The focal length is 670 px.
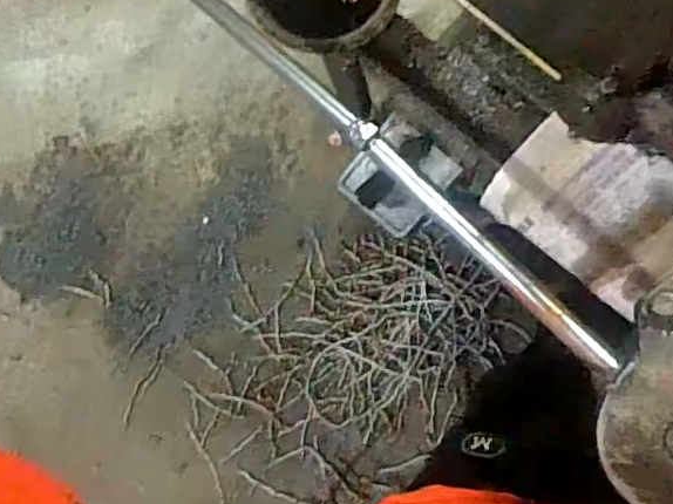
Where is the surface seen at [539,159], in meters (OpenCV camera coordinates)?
(0.174, -0.079, 0.571)

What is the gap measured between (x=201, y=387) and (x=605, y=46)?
1.044 meters

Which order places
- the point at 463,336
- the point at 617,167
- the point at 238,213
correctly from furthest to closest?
the point at 238,213 > the point at 463,336 > the point at 617,167

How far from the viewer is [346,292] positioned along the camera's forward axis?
1301mm

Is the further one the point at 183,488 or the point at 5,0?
the point at 5,0

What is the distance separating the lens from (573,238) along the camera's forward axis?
585 mm

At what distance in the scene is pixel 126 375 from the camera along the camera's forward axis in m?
1.360

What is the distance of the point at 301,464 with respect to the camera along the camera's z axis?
129.9 centimetres

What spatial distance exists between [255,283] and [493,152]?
0.820 metres

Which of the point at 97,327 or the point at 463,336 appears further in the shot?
the point at 97,327

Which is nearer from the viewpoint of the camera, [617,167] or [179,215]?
[617,167]

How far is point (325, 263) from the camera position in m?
1.329

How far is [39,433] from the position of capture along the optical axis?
131.8cm

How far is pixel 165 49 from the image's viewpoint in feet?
4.792

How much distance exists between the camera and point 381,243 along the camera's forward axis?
129.9 centimetres

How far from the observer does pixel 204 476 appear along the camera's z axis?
1317mm

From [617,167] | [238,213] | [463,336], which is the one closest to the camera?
[617,167]

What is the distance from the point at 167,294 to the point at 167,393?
20.0cm

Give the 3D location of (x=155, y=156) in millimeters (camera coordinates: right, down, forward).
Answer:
(-377, -199, 1411)

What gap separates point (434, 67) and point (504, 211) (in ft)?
0.485

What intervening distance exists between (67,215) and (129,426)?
467 millimetres

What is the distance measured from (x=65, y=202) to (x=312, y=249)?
553 millimetres

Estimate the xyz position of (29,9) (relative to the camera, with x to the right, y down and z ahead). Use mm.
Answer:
(-676, -534, 1504)
